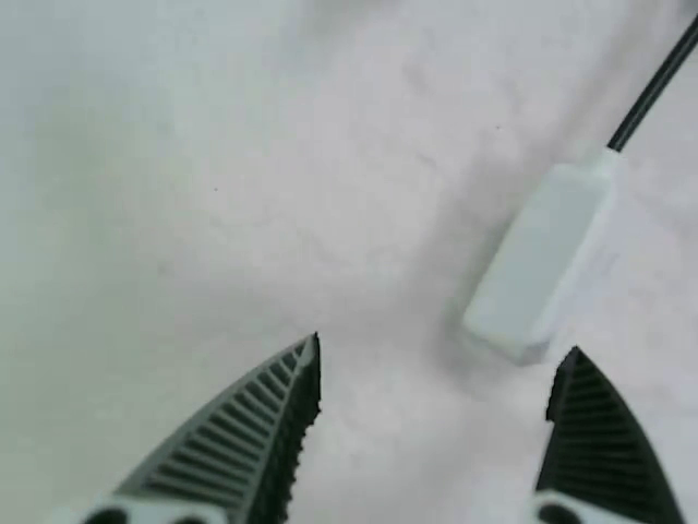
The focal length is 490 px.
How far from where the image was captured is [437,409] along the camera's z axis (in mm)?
163

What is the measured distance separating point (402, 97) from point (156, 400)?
0.139 metres

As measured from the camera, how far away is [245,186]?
0.160m

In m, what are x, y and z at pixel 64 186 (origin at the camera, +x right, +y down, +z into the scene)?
(-0.099, -0.026, 0.173)

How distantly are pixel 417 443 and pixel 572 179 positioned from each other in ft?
0.321

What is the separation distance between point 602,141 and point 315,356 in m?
0.097

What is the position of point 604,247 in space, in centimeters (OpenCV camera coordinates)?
(7.3, -0.4, 14.2)

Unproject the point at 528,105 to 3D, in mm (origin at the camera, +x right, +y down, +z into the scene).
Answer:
(50, -43, 137)

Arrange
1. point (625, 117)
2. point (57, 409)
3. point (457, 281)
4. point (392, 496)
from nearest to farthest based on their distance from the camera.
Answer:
point (625, 117)
point (457, 281)
point (392, 496)
point (57, 409)

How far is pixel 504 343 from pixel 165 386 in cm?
12.2

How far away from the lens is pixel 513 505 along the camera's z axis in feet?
0.541

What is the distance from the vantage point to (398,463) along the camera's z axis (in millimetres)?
170

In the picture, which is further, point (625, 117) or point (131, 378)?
point (131, 378)

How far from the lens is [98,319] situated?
18.3 cm

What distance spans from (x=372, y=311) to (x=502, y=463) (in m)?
0.066

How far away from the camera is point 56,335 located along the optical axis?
0.617ft

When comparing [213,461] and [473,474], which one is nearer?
[213,461]

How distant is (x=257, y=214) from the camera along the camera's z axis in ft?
0.528

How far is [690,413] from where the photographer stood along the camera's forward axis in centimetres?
14.7

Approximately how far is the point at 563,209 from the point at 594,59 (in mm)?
40

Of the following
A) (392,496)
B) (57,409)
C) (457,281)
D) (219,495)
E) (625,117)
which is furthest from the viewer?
(57,409)

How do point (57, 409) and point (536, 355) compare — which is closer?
point (536, 355)

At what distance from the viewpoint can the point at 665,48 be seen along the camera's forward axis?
128 mm
